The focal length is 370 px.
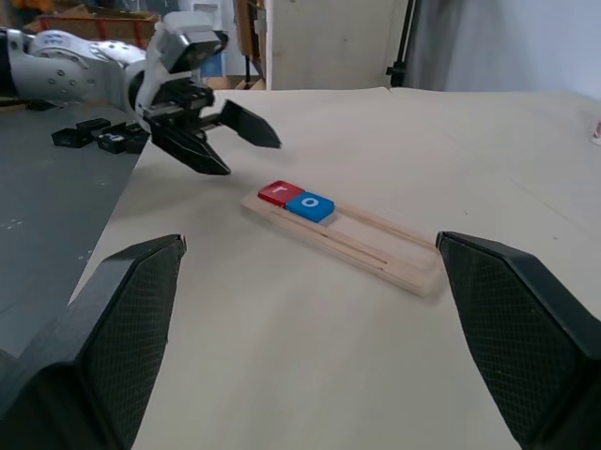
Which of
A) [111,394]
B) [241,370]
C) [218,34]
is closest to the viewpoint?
[111,394]

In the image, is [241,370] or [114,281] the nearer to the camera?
[114,281]

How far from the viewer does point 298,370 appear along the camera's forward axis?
0.19 meters

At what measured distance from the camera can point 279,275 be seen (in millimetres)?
256

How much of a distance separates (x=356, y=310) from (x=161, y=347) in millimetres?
159

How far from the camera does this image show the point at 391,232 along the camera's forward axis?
0.971 ft

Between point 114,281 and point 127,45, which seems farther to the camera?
point 127,45

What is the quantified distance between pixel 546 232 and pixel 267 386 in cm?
26.5

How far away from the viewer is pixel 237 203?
338 millimetres

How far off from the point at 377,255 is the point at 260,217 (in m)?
0.11

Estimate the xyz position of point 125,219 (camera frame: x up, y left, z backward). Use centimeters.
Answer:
(0.4, 14.4, -31.3)

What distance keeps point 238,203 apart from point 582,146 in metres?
0.46

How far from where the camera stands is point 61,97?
333 millimetres

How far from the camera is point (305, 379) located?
18.7 centimetres

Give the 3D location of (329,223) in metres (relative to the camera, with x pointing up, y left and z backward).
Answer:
(0.001, -0.028, -0.307)

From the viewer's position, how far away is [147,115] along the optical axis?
1.027 feet

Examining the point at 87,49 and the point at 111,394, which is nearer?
the point at 111,394

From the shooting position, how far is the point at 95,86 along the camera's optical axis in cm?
33.3

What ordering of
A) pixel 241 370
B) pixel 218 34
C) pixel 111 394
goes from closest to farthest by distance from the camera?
1. pixel 111 394
2. pixel 241 370
3. pixel 218 34

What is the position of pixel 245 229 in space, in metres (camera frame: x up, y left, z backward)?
(-0.004, 0.041, -0.304)

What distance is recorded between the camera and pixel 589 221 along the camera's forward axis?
31.9 centimetres

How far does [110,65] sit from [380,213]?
0.27m

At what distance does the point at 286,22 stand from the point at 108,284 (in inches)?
46.44
